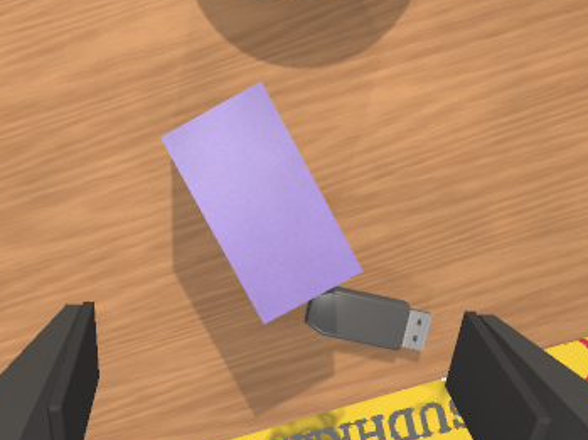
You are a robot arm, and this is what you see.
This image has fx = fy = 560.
The z-distance from the camera to the block at (x=261, y=203) is 16.0 cm.
Between point (x=95, y=5) and point (x=472, y=243), the nearer to the camera turns out to be point (x=95, y=5).
The depth of the plug at (x=368, y=319) is 21.0 cm.
The camera sees point (x=582, y=299) at a depth of 23.0 cm.
Measured from the camera, point (x=147, y=312) is 20.6 cm away.
The block at (x=261, y=203) and the plug at (x=368, y=319) are 7.4 cm apart.
The distance from the camera to point (x=347, y=189) is 21.1 cm.
Point (x=472, y=243) and point (x=420, y=204) sit about 2.5 cm from each other.
